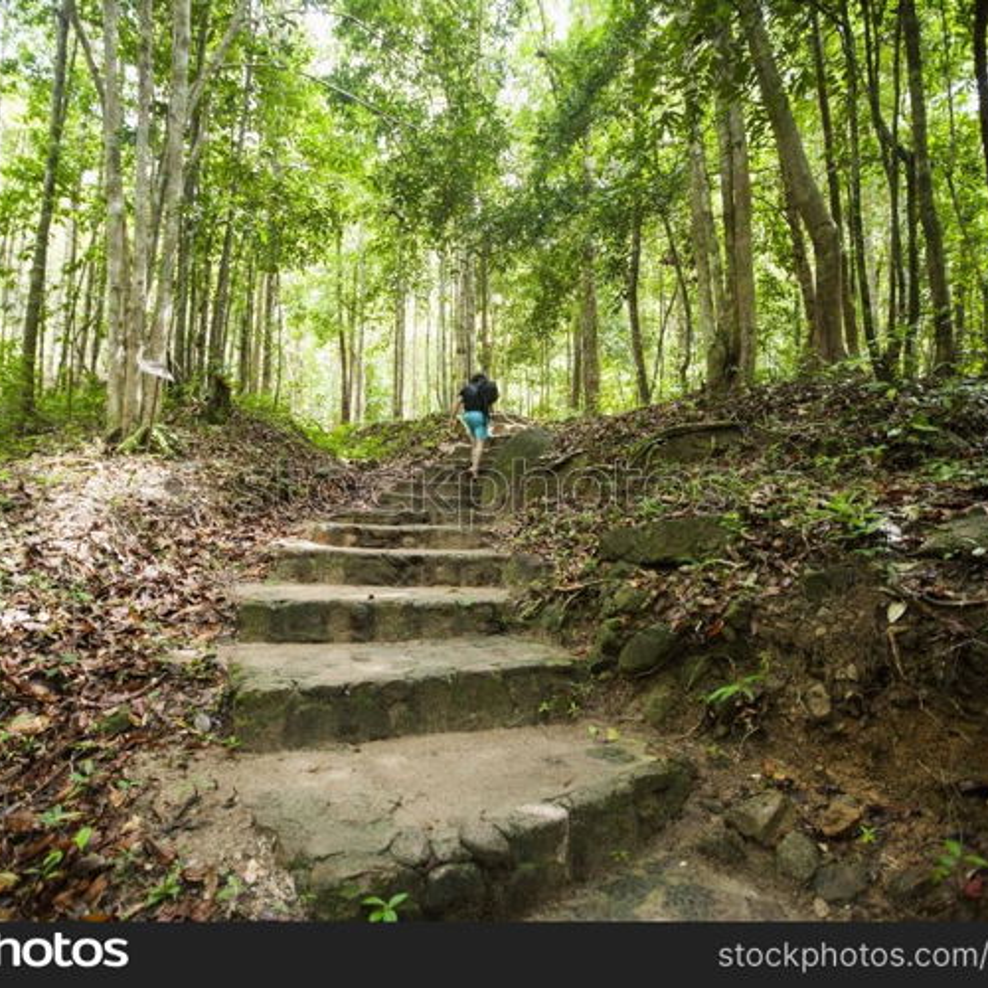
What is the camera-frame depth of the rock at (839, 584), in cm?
266.6
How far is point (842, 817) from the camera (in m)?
2.275
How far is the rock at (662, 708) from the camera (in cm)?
304.1
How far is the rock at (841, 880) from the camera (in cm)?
215.6
